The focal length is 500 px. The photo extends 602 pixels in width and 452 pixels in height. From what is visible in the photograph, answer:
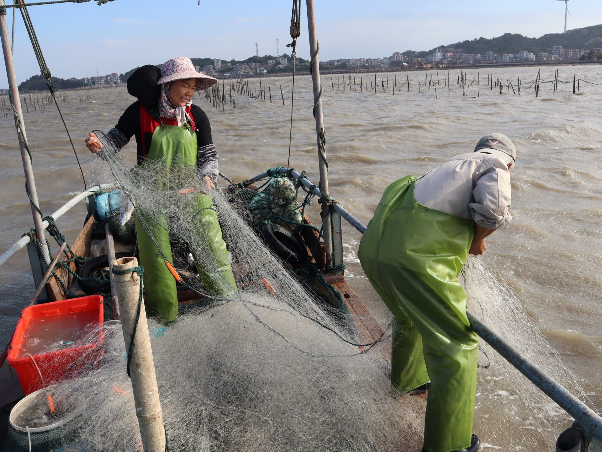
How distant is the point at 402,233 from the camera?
2179 mm

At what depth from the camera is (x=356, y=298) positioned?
3814 millimetres

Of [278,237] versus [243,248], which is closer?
[243,248]

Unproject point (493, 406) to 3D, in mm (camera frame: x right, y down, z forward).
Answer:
(1446, 1356, 3798)

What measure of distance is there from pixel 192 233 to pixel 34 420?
133 cm

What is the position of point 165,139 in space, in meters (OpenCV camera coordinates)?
(-0.87, -0.55, 3.20)

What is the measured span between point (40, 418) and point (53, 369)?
1.05 feet

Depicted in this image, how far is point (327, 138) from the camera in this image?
1828cm

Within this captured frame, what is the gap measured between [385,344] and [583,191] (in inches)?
363

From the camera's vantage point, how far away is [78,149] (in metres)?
18.9

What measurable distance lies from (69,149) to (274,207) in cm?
1613

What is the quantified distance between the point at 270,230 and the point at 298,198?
646 cm

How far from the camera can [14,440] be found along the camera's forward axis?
2232 millimetres

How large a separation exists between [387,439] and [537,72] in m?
86.7

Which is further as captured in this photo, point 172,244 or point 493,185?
point 172,244

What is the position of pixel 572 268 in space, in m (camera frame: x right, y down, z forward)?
(3.64, 0.57, 6.81)

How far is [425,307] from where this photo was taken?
212 centimetres

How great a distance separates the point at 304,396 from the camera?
93.6 inches

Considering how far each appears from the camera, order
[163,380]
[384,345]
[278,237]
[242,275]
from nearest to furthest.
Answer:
[163,380], [384,345], [242,275], [278,237]

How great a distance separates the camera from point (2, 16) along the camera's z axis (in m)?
3.07

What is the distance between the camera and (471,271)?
2682 millimetres

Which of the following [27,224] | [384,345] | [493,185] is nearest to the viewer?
[493,185]

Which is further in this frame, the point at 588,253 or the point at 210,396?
the point at 588,253
